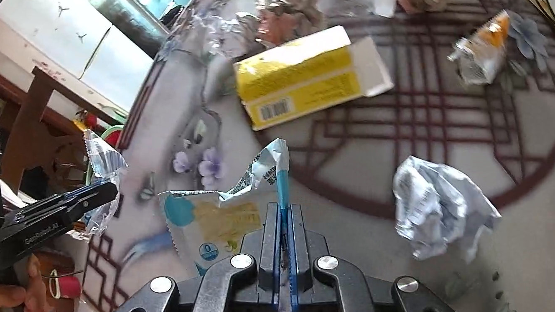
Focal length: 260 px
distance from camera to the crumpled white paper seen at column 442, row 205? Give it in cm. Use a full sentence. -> The depth of the crumpled white paper seen at column 442, row 205 is 13.1 centimetres.
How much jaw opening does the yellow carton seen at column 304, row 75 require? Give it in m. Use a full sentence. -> The width across the yellow carton seen at column 304, row 75 works out to 0.073 metres.
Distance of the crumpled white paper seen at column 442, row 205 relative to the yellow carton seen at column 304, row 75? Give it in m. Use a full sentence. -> A straight line from the yellow carton seen at column 304, row 75 to the crumpled white paper seen at column 442, row 205 would be 0.159 metres long.
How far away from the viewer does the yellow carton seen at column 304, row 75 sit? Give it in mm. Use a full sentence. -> From the lens, the yellow carton seen at column 304, row 75 is about 228 millimetres away.
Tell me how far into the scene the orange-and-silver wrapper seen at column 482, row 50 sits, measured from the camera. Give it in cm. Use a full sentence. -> The range from the camera to the orange-and-silver wrapper seen at column 482, row 50 is 16.2 centimetres.
